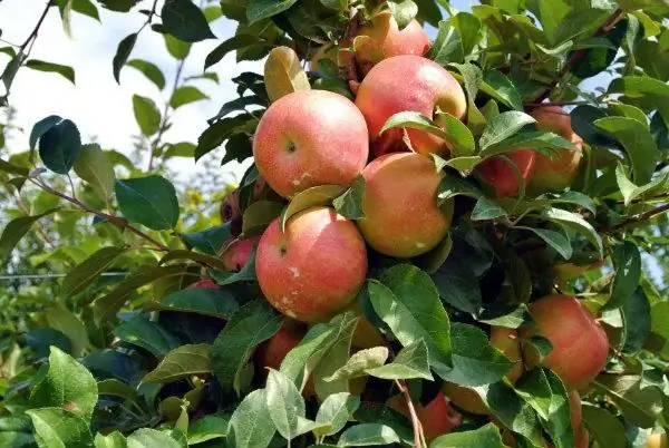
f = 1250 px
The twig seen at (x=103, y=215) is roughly 0.2 inches across.
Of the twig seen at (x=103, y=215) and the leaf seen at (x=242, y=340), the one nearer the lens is the leaf.
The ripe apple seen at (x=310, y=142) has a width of 3.1 inches.
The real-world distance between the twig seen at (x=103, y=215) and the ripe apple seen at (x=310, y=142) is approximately 9.6 inches.
